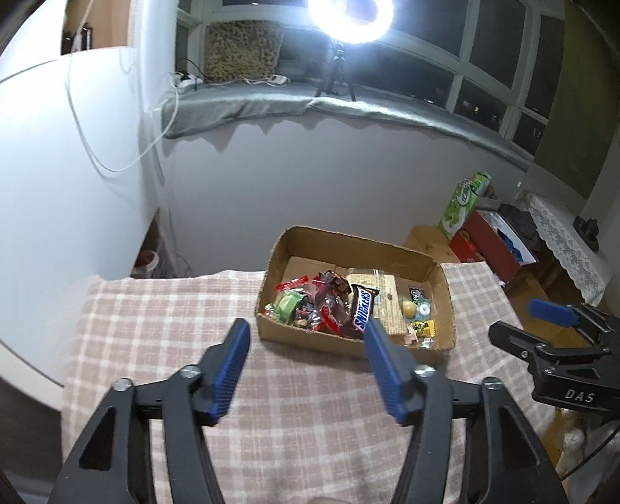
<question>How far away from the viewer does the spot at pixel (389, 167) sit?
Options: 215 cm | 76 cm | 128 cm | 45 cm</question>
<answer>76 cm</answer>
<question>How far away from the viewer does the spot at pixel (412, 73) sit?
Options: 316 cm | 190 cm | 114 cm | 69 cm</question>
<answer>114 cm</answer>
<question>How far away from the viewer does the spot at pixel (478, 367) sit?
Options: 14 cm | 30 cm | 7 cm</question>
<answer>30 cm</answer>
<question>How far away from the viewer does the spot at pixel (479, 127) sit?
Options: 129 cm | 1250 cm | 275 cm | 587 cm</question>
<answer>129 cm</answer>
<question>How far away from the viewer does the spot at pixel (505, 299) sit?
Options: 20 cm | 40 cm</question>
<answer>40 cm</answer>
